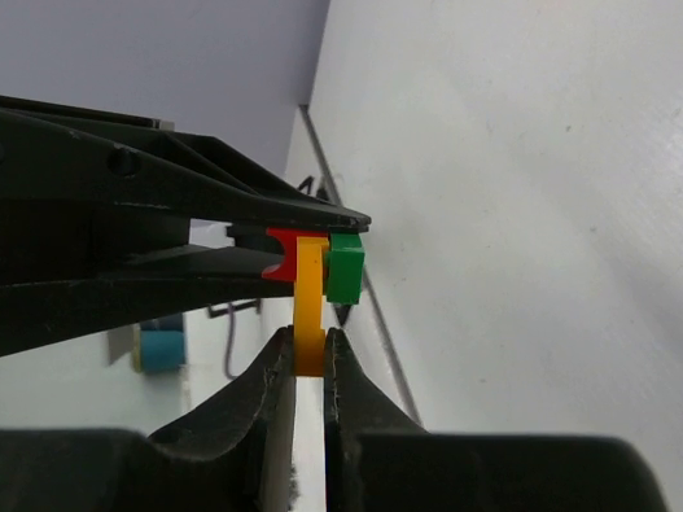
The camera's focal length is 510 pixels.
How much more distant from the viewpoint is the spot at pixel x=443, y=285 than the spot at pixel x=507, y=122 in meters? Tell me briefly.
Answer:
Something like 0.079 m.
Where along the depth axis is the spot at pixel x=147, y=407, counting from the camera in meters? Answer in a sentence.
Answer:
It's about 2.648 m away.
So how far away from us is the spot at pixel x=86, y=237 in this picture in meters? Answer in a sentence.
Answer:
The depth is 0.152 m.
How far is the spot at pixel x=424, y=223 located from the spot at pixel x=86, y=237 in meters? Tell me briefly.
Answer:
roughly 0.328 m
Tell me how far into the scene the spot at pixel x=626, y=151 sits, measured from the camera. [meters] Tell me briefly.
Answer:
Somewhere near 0.248 m.
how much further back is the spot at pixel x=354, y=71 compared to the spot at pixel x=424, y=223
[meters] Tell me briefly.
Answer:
0.164 m more distance.
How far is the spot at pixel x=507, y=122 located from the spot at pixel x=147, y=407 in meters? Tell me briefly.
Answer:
2.729 m or so.
